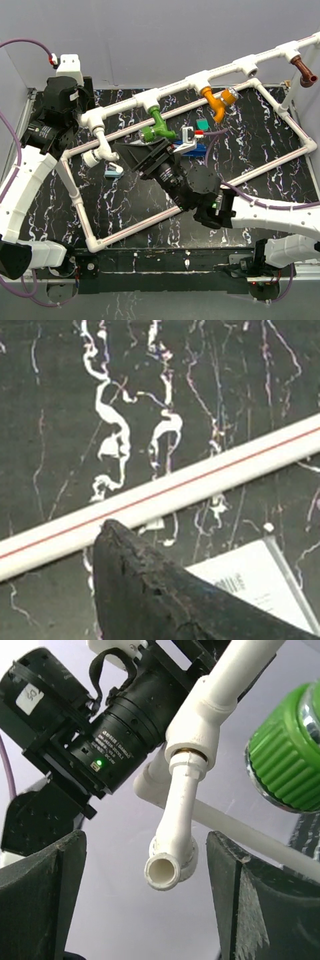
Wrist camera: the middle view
The distance from the camera to the red-striped pipe located at (x=271, y=451) comes out to 52 centimetres.
The white card located at (x=255, y=580) lies at roughly 50 centimetres from the camera.
Pixel (x=18, y=635) has a depth from the camera of 46 centimetres.
Pixel (x=124, y=554) sits 12 centimetres from the camera.
Along the camera's viewing axis, pixel (x=48, y=526) is 47 centimetres out.
